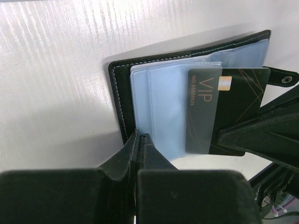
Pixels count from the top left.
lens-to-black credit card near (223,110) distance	14.2cm.
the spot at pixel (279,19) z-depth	20.2cm.
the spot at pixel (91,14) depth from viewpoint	10.8cm.
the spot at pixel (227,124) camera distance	14.9cm.
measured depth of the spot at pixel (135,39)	12.7cm.
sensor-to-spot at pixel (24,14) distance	9.3cm.
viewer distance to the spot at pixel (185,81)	13.8cm.
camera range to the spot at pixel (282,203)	42.3cm.
